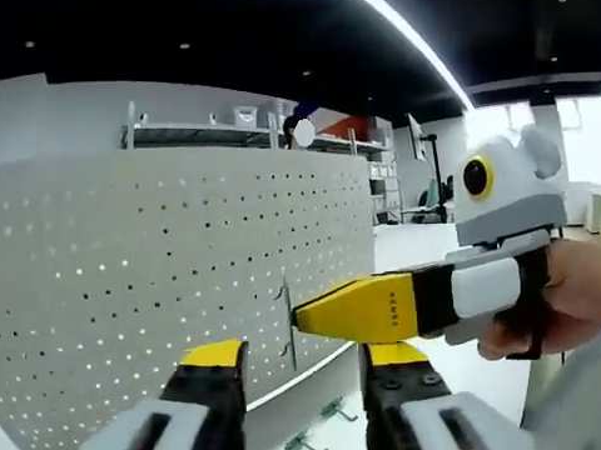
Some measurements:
From the camera's point of view, which is nearer: point (364,61) or point (328,321)? Answer in JSON.
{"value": "point (328,321)"}
Point (437,76) — depth? Report lengths in meters. Answer in JSON.
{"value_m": 3.40}
From where this photo was taken, how far away is point (273,165)? Report lengths in meters. Answer in JSON.
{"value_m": 0.36}
